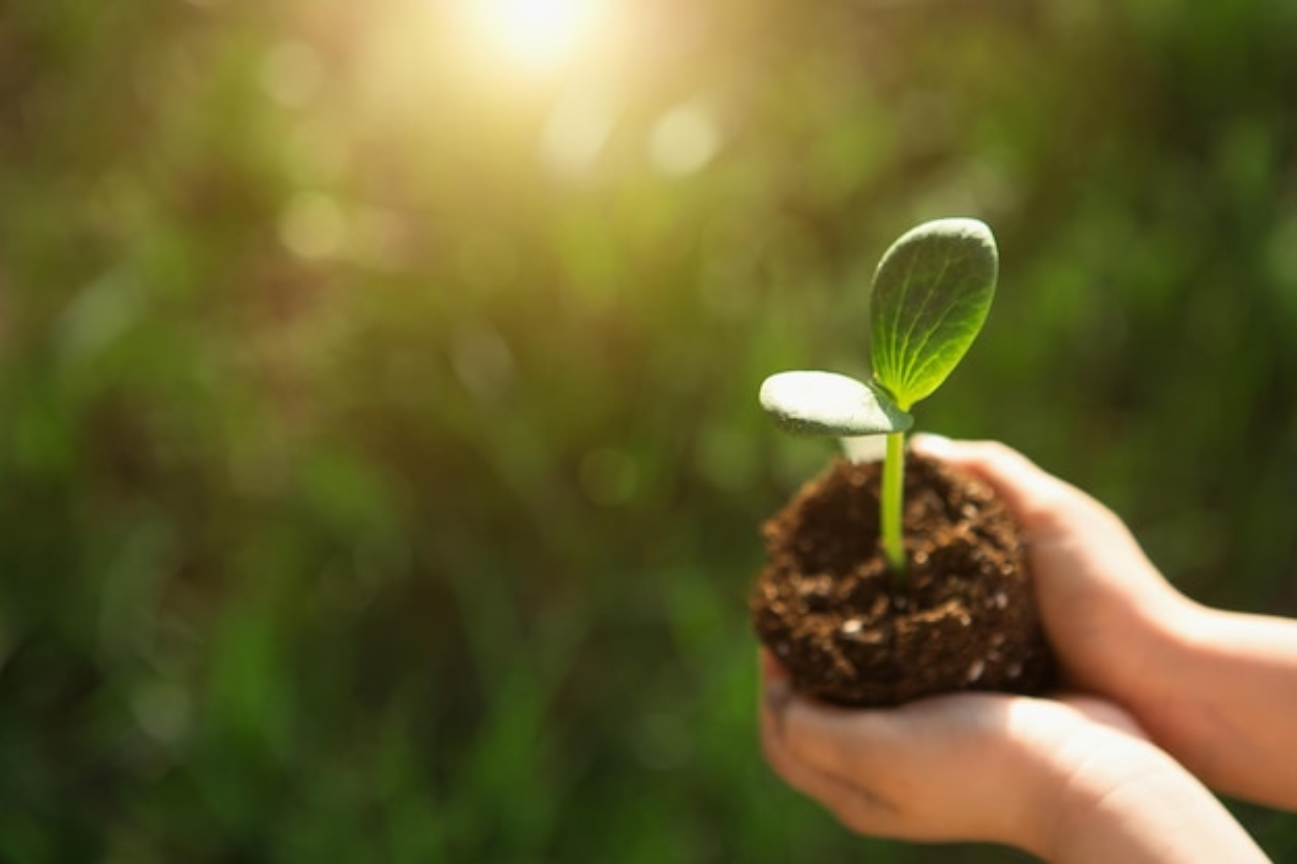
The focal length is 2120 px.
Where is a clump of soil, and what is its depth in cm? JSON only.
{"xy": [910, 616], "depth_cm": 50.2}
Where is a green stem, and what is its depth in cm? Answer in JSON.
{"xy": [894, 506], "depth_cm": 49.1}
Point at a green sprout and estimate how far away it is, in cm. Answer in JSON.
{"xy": [902, 353], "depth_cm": 46.8}
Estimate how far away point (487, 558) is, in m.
0.714
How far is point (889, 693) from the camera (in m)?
0.505
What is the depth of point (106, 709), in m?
0.691
